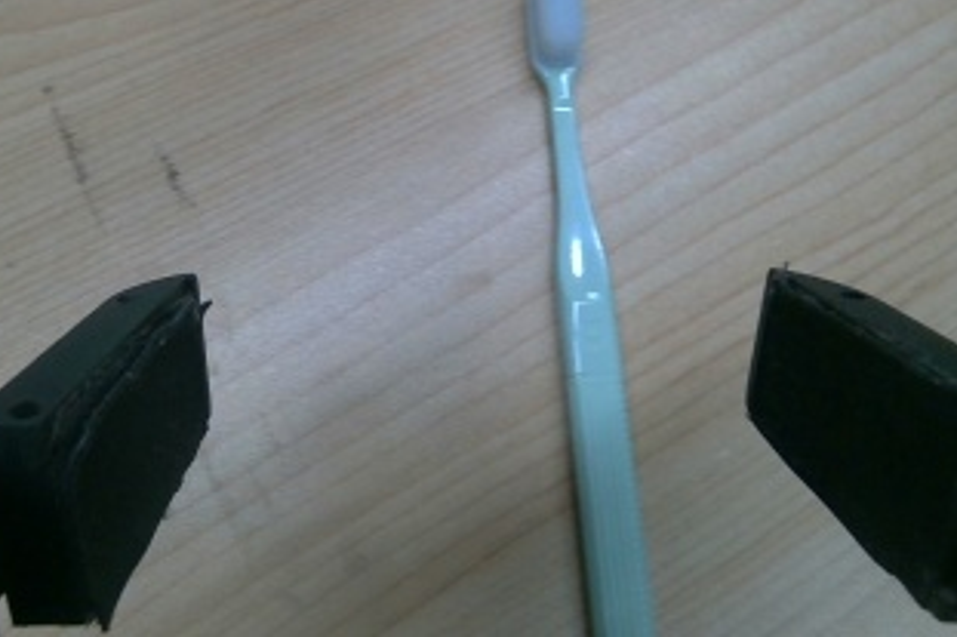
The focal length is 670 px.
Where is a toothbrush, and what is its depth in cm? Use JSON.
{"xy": [613, 561], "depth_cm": 14.2}
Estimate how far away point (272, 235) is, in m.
0.163
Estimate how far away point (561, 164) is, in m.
0.163
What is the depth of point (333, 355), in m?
0.157
